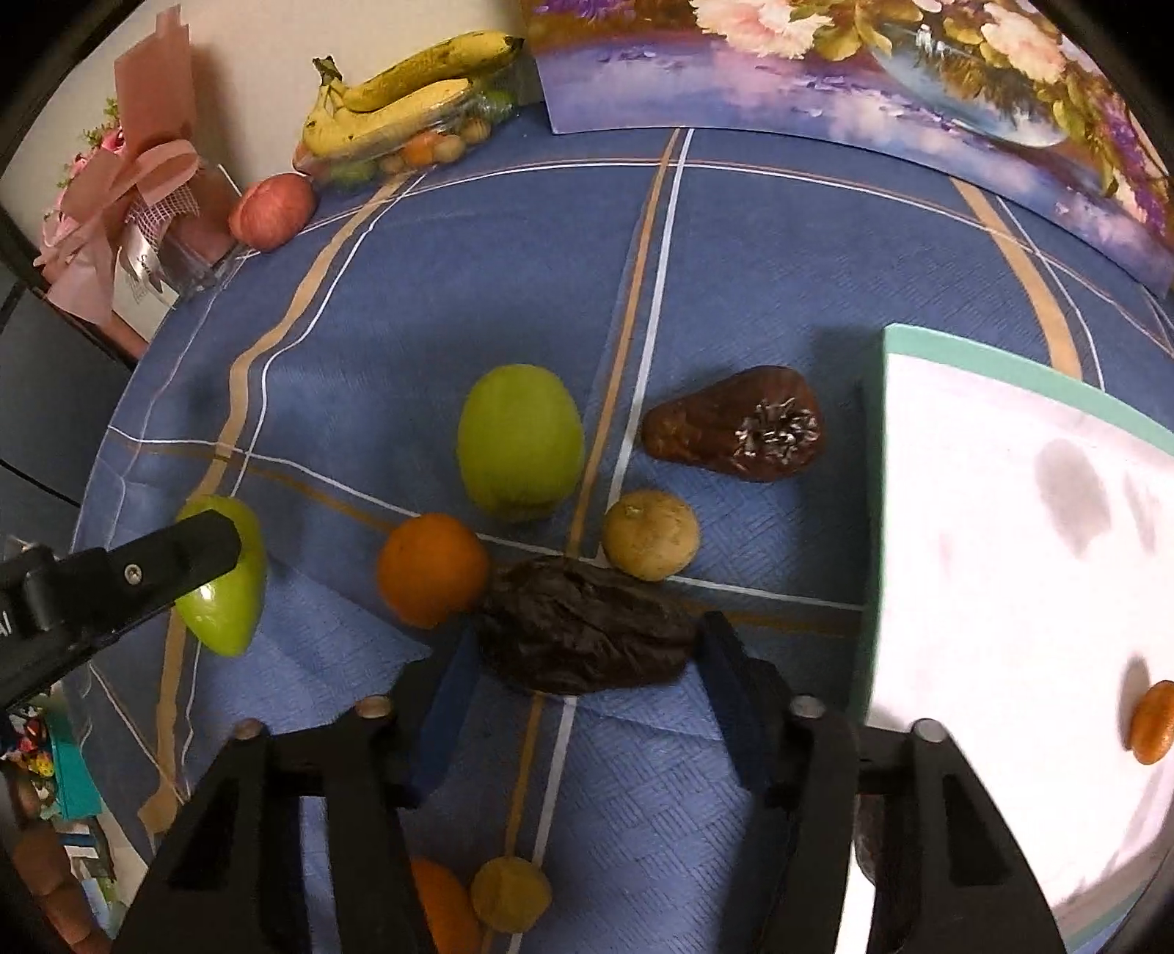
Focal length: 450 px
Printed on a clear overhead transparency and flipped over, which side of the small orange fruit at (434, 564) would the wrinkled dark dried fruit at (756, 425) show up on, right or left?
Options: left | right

left

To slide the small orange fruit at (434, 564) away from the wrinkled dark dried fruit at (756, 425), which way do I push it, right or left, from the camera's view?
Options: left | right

left

